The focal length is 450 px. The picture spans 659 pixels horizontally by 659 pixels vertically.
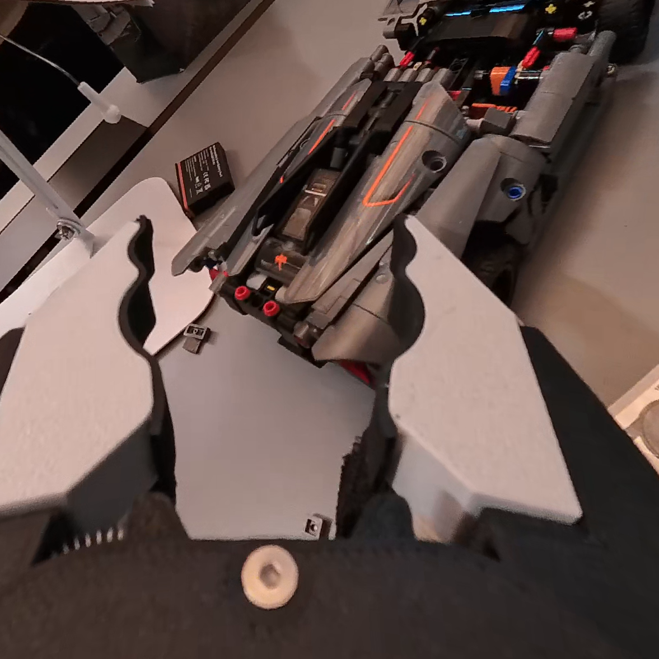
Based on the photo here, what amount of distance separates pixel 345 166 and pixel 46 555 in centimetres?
14.8

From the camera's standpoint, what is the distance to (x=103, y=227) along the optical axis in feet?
1.141

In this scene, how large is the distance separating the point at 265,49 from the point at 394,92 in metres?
0.253

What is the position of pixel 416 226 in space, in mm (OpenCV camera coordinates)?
(23, -29, 123)

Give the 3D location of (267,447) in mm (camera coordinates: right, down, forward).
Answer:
(-31, 54, 222)

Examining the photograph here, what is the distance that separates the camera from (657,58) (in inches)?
8.70

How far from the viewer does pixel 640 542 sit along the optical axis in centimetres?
6.6

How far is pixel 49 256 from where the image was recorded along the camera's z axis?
369 millimetres

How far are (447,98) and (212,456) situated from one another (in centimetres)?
19.4

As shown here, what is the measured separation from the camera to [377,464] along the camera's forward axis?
0.272 feet

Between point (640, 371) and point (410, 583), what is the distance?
0.160m

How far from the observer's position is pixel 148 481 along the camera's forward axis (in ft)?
0.245

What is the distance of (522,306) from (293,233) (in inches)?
4.06

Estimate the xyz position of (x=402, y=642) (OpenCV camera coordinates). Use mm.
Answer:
(6, 30, 51)

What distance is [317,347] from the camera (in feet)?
0.484

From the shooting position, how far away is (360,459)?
0.646 feet

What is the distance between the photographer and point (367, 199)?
163mm
